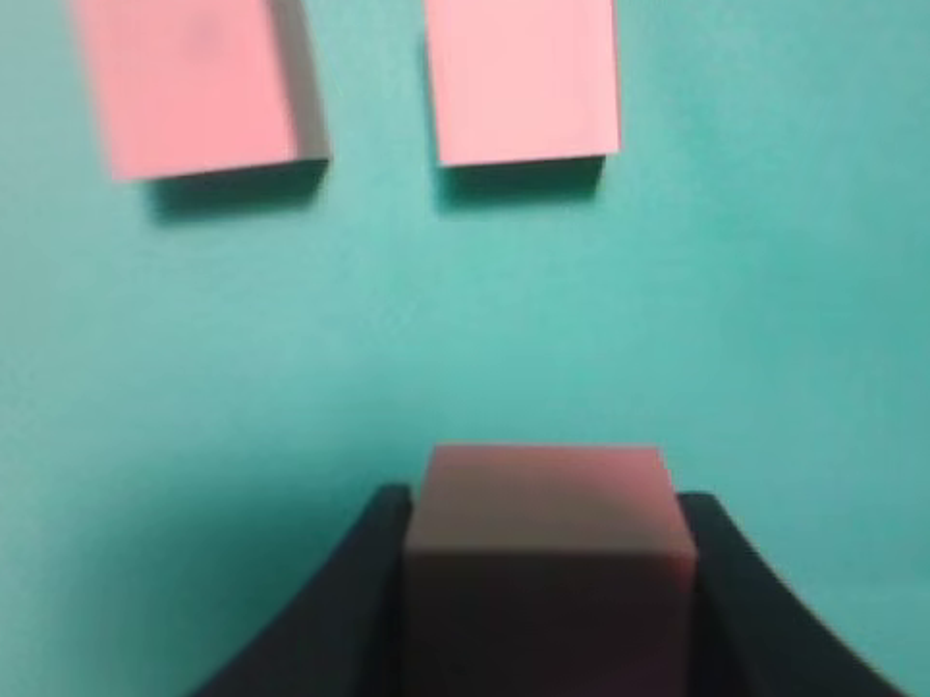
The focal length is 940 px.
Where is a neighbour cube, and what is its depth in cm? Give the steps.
Position in the image: (550, 555)
Opposite edges: (406, 612), (689, 612)
Apparent span = 689 - 406 = 283 px
Real span: about 3.0 cm
Distance from the camera = focal length * real span / apparent span = 940 * 3.0 / 283 = 10.0 cm
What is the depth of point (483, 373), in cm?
18.6
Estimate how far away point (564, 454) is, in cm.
12.7
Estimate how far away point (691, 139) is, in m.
0.18
